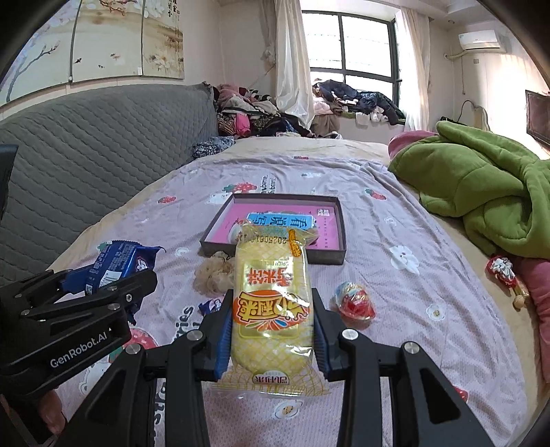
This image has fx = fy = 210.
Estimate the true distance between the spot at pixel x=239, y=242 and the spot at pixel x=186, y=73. 83.7 inches.
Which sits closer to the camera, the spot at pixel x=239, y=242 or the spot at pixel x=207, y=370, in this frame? The spot at pixel x=207, y=370.
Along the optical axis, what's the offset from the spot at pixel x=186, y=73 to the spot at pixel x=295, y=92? 25.7 inches.
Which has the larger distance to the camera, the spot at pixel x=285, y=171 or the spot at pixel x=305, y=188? The spot at pixel x=285, y=171.
